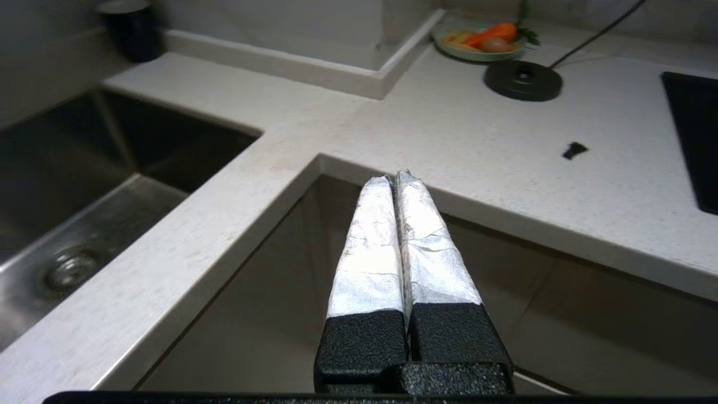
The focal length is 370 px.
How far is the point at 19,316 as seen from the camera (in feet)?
1.801

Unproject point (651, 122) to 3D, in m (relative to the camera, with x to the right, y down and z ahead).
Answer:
(0.473, -0.138, 0.584)

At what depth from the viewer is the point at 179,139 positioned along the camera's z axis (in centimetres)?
65.5

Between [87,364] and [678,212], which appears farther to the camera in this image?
[678,212]

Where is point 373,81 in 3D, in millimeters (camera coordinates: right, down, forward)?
(23, -210, 605)

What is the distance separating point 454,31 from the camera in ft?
2.647

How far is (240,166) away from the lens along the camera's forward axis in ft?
1.611

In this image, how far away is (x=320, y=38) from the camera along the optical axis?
1.996 ft

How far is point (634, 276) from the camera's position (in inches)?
17.36

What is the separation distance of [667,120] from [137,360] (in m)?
0.801

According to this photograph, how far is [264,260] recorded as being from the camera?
0.499 meters

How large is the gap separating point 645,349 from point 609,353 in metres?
0.051

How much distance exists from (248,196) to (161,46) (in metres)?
0.500

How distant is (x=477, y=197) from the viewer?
45.6 centimetres

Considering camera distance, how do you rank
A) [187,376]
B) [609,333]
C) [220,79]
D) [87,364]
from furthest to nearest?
[220,79]
[609,333]
[187,376]
[87,364]

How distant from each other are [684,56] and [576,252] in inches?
23.78

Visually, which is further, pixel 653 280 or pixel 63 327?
pixel 653 280

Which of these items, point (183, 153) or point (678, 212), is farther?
point (183, 153)

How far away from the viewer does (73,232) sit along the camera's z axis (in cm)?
67.1

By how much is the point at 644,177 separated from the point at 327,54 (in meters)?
0.510

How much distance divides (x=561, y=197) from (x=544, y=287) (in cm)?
14.0

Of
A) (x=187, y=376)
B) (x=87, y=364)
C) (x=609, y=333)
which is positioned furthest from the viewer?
(x=609, y=333)

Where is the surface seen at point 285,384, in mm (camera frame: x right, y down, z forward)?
(-148, 350, 721)
